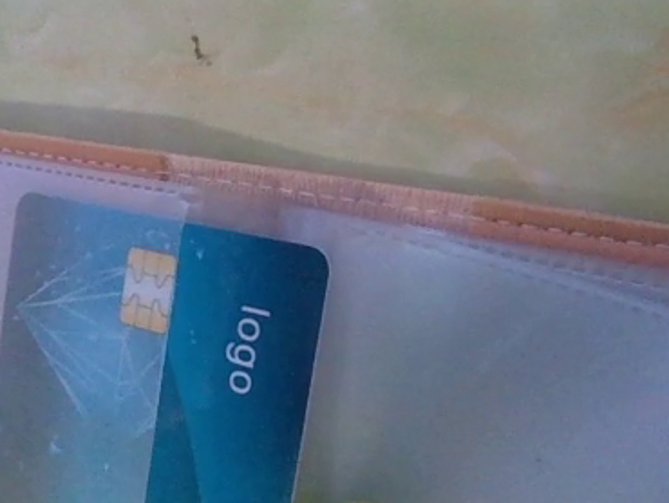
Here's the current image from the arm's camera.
farther from camera: the surface at (143, 225) or the surface at (617, 87)?
surface at (143, 225)
which is nearer, the surface at (49, 134) or the surface at (329, 393)
surface at (329, 393)
What is the direct line distance between the blue card at (226, 373) and the surface at (360, 277)? Use inches. Number only.
0.9
If you stretched a string from the surface at (49, 134) straight to the surface at (329, 393), how long would it be? Use inches. Number only.
2.6
Using depth, how far is the surface at (617, 87) from the surface at (143, 225)? Use inches. Number only.
2.7
How far is the surface at (344, 474) to the surface at (143, 261)? Use inches. Number only.
1.7
From the camera, how far is the blue card at (226, 373)? Use inches. Number only.
3.9
The surface at (360, 277) is how far from the camera? Use inches. Number only.
3.7
